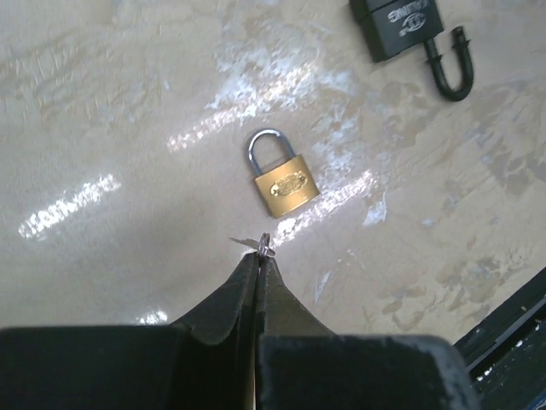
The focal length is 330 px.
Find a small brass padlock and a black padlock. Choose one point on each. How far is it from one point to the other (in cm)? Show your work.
Small brass padlock: at (287, 187), depth: about 22.3 cm
Black padlock: at (395, 26), depth: about 22.0 cm
Difference in the image plane: about 13.0 cm
Depth difference = 22.3 - 22.0 = 0.3 cm
Distance = sqrt(difference in the image plane^2 + depth difference^2) = sqrt(13.0^2 + 0.3^2) = 13.0 cm
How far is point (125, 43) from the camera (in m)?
0.202
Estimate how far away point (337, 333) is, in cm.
25.5
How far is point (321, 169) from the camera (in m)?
0.241
